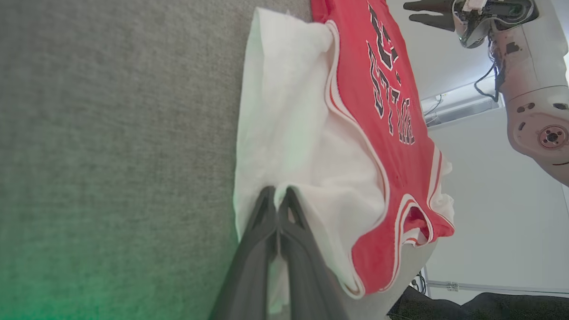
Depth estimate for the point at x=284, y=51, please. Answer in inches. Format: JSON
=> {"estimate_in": 4.1}
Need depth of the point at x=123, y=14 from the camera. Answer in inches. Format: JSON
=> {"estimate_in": 2.7}
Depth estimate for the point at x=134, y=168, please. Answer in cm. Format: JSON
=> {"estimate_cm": 6.8}
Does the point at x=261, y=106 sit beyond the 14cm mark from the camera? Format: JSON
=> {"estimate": false}
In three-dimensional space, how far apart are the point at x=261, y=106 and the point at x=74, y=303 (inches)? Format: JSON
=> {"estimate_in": 3.3}
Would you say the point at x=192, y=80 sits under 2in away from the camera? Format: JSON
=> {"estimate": false}
